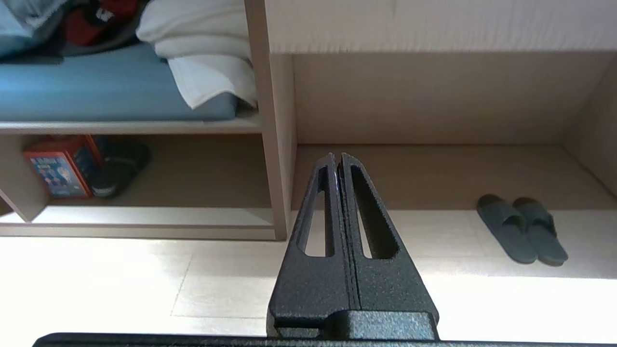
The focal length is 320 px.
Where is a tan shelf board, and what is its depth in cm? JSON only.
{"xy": [245, 124], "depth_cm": 74.2}
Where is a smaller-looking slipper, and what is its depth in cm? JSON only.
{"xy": [545, 244], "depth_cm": 93.6}
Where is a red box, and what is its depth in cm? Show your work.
Pixel: (60, 158)
Opposite edges: (52, 140), (75, 197)
Span in the image = √((75 - 52)² + (197 - 140)²) = 61 px
Actual span ≈ 19.6 cm
Distance from the camera = focal length × actual span / span in the image = 320 × 19.6 / 61 = 102.8 cm
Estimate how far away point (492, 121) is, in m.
1.273
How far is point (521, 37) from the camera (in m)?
0.584
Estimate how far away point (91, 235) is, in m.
1.012
